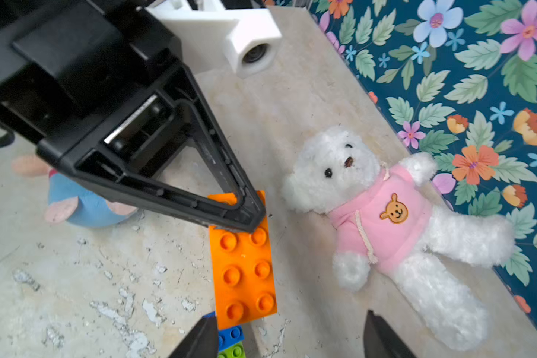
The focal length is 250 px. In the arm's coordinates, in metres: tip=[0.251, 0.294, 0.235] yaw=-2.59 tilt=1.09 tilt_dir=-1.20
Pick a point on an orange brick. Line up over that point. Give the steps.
Orange brick: at (244, 275)
Going straight down, the gripper lands at: (215, 354)
Gap right in the picture ~ -0.013 m (as if seen from straight overhead; perspective puts the point's pixel right of the landing spot)
Gap up in the picture ~ 0.025 m
Picture right, in the arm's axes = (cos(yaw), sin(yaw)) = (cos(-2.59), sin(-2.59)) = (-0.852, -0.524)
Picture up, in the arm's axes = (-sin(yaw), cos(yaw)) = (0.524, -0.852)
Move = gap right * picture right + gap up * picture up = -0.013 * (-0.852, -0.524) + 0.025 * (0.524, -0.852) = (0.024, -0.014) m
Target = tip + move = (0.251, 0.294) + (0.024, -0.014) = (0.275, 0.280) m
Length of the move = sqrt(0.024**2 + (-0.014)**2) = 0.028 m
Lined up before the move (within 0.02 m)? 0.028 >= 0.02, so no
